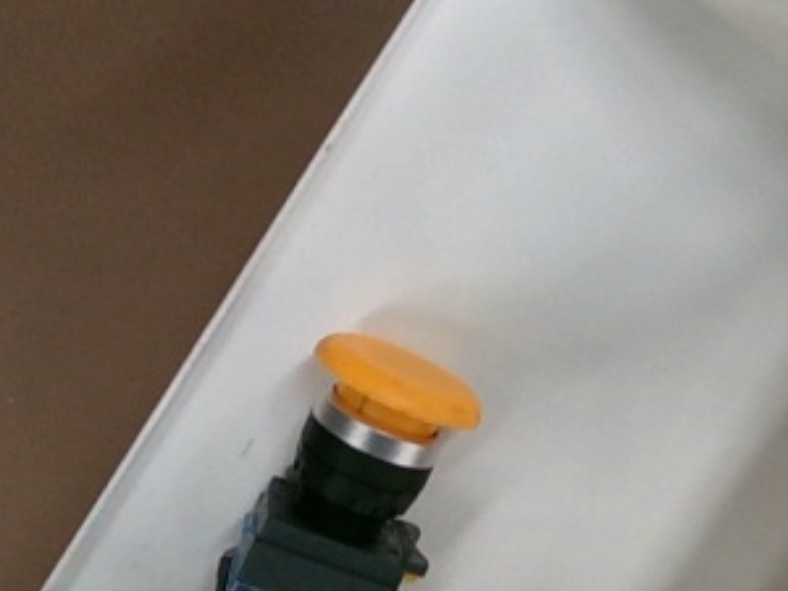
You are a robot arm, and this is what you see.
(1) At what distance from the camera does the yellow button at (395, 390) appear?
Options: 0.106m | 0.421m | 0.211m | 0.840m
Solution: 0.211m
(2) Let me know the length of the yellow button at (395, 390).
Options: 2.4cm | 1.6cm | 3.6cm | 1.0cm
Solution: 3.6cm
